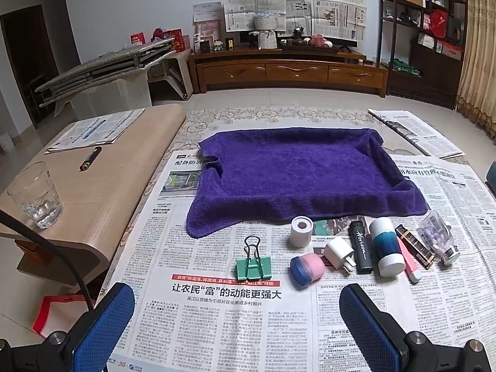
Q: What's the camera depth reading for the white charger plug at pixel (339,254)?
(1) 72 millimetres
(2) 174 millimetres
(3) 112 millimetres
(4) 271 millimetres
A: 4
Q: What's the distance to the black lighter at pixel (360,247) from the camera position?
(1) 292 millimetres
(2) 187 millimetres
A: 1
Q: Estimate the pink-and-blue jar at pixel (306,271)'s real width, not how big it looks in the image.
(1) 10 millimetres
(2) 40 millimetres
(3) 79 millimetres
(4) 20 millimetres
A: 2
